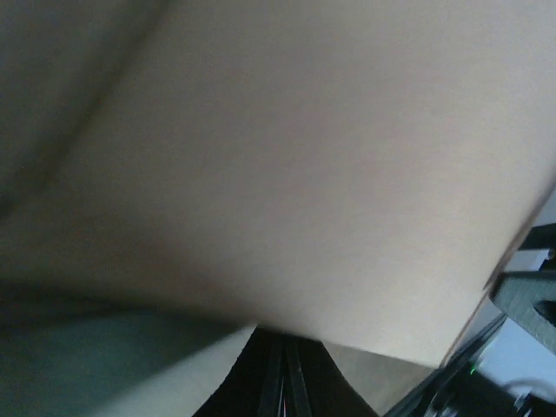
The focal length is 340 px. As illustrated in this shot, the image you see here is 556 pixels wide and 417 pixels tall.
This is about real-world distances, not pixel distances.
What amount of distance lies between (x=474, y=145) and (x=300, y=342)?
0.121 metres

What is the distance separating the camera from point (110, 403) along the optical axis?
0.078m

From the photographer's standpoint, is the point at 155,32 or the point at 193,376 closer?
the point at 155,32

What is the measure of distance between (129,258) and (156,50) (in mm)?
43

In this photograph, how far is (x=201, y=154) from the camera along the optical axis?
0.076 m

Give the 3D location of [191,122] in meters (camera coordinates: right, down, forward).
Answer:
(-0.019, -0.019, 0.073)

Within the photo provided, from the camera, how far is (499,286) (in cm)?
15.4

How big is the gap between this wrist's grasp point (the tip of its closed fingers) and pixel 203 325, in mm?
22

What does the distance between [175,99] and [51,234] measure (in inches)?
1.40

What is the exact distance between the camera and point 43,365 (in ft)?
0.209

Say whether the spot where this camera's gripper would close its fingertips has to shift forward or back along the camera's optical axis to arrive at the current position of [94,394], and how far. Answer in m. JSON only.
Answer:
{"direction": "back", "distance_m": 0.021}

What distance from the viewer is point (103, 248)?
0.232 feet

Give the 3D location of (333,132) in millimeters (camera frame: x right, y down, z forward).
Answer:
(15, -22, 97)

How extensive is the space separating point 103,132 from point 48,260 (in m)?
0.027

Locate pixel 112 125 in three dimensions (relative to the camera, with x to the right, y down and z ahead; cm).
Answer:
(-3.2, -1.6, 6.4)

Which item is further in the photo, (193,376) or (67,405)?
(193,376)

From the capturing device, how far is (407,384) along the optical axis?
0.291 m

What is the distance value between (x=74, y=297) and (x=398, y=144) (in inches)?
4.07

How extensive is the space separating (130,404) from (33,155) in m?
0.062

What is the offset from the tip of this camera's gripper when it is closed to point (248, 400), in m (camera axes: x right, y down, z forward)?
(-0.006, -0.004, -0.040)

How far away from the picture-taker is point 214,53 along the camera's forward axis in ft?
0.231

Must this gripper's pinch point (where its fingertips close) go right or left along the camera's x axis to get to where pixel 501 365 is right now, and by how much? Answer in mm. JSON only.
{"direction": "right", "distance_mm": 435}

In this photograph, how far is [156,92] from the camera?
0.067 metres

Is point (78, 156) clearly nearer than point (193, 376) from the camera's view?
Yes

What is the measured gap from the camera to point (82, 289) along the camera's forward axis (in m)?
0.071
